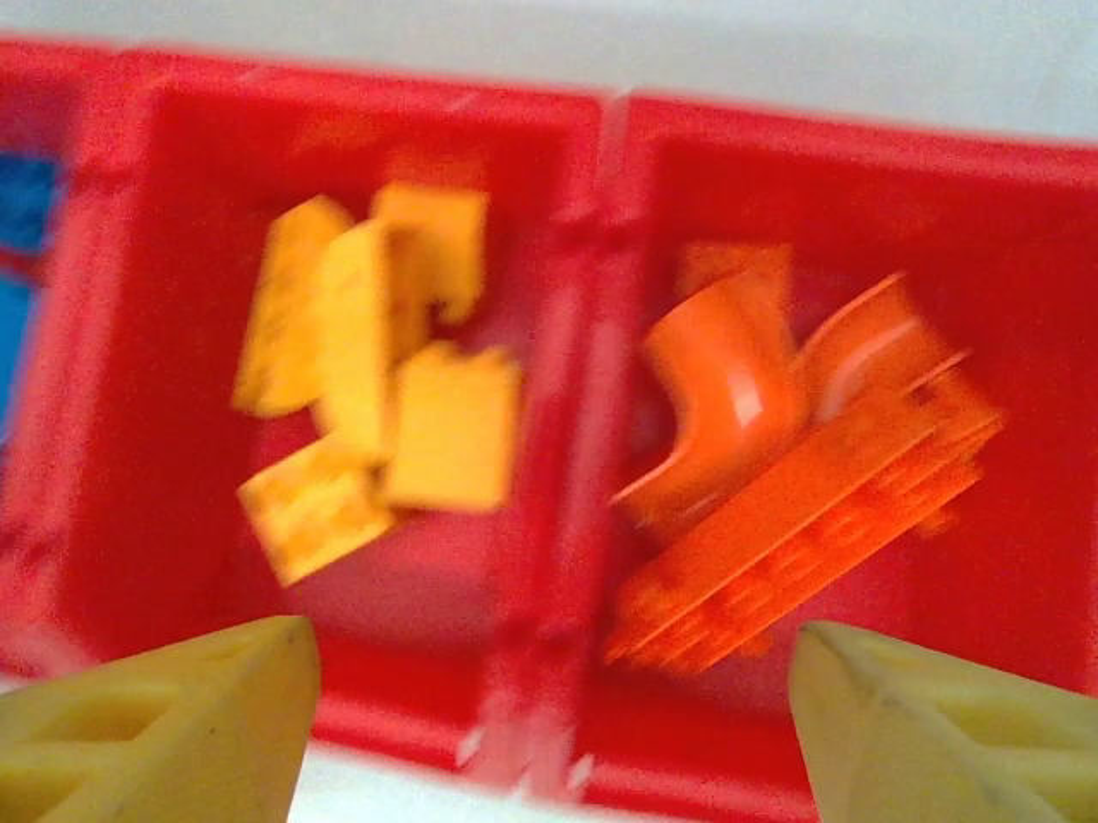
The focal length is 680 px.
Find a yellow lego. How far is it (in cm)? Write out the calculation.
Position in the image: (455, 402)
Opposite edges: (445, 508), (461, 355)
Apparent size = √((461 - 445)² + (508 - 355)²) = 154 px
Physical size ≈ 4.1 cm
Depth = focal length · physical size / apparent size = 680 · 4.1 / 154 = 18.1 cm
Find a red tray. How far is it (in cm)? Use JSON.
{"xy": [464, 626], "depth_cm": 22.0}
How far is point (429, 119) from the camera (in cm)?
15.8
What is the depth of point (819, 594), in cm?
21.0
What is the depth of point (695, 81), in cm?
22.9
